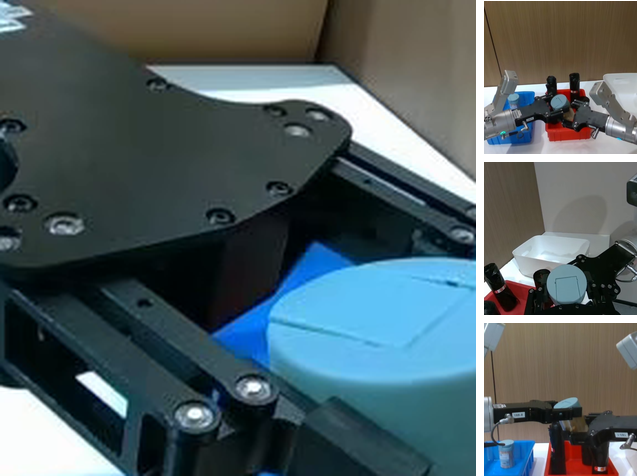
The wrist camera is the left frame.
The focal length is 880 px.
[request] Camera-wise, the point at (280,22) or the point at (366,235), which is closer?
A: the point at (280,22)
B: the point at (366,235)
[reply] B
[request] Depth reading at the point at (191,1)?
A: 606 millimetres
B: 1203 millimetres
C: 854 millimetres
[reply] C
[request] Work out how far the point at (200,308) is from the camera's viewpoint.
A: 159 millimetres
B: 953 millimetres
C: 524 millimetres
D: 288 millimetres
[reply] A
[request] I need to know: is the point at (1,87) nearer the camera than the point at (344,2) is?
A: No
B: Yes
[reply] B
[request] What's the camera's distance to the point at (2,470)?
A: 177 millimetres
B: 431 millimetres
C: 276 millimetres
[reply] B
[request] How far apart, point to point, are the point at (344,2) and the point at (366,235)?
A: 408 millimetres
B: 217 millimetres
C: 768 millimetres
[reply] C
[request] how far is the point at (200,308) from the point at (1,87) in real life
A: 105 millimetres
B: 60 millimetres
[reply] B
